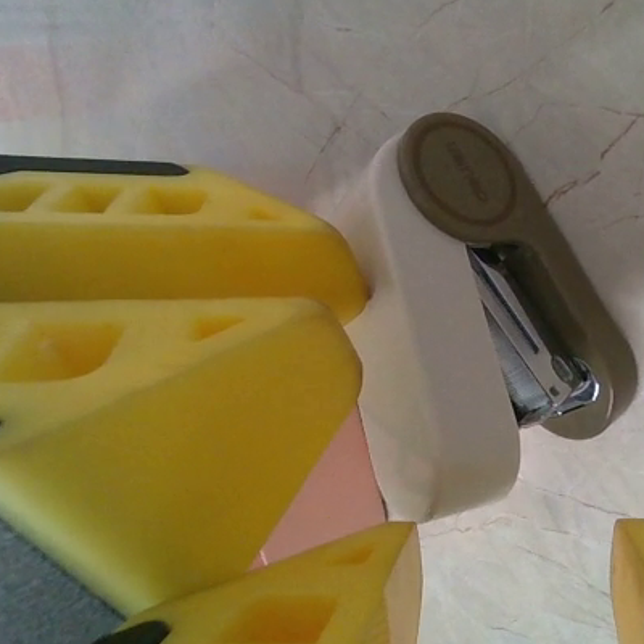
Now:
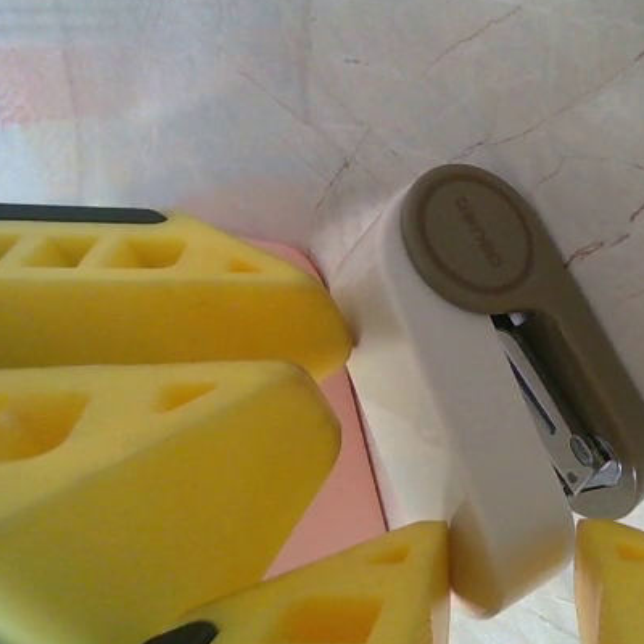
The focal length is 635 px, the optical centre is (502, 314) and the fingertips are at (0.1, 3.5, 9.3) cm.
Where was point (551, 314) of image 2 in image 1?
[533, 247]
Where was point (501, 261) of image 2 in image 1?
[488, 198]
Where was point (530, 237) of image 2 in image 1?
[512, 178]
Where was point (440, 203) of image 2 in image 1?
[432, 146]
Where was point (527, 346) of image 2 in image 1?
[511, 277]
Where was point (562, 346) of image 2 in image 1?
[543, 276]
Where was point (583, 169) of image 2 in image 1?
[558, 115]
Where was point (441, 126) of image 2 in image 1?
[428, 85]
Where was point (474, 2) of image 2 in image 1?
out of view
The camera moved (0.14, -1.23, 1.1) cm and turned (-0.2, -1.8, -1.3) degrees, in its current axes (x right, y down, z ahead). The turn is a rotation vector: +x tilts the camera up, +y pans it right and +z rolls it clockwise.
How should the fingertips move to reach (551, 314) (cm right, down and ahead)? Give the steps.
Same point in image 1: (533, 247)
Lens distortion: small
Corrected for the turn = (533, 247) rotated by (0.2, 1.8, 1.3) degrees = (555, 246)
Parallax in y = 246 - 314 = -68 px
Pixels from centre = 246 - 314 = -68 px
Depth = (focal length * move down - pixels from centre * move ahead) / parallax = (635 * (-1.23) - (-68) * 1.1) / (-68) = (-781.05 - (-74.8)) / (-68) = -706.25 / (-68) = 10.4 cm
Right of the camera = (x - centre x) * depth / focal length = (551 - 502) * 10.4 / 635 = 0.8 cm
Down from the camera = (y - centre y) * depth / focal length = (314 - 314) * 10.4 / 635 = 0.0 cm
Offset = (right, down, depth) - fingertips = (0.8, 0.0, 10.4) - (0.1, 3.5, 9.3) = (0.7, -3.5, 1.1) cm
Between the fingers? no
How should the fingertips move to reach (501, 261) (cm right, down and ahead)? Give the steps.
Same point in image 1: (488, 198)
Lens distortion: small
Corrected for the turn = (488, 198) rotated by (0.2, 1.8, 1.3) degrees = (511, 196)
Parallax in y = 196 - 261 = -65 px
Pixels from centre = 196 - 314 = -118 px
Depth = (focal length * move down - pixels from centre * move ahead) / parallax = (635 * (-1.23) - (-118) * 1.1) / (-65) = (-781.05 - (-129.8)) / (-65) = -651.25 / (-65) = 10.0 cm
Right of the camera = (x - centre x) * depth / focal length = (501 - 502) * 10.0 / 635 = 0.0 cm
Down from the camera = (y - centre y) * depth / focal length = (261 - 314) * 10.0 / 635 = -0.8 cm
Offset = (right, down, depth) - fingertips = (0.0, -0.8, 10.0) - (0.1, 3.5, 9.3) = (-0.1, -4.3, 0.7) cm
Between the fingers? no
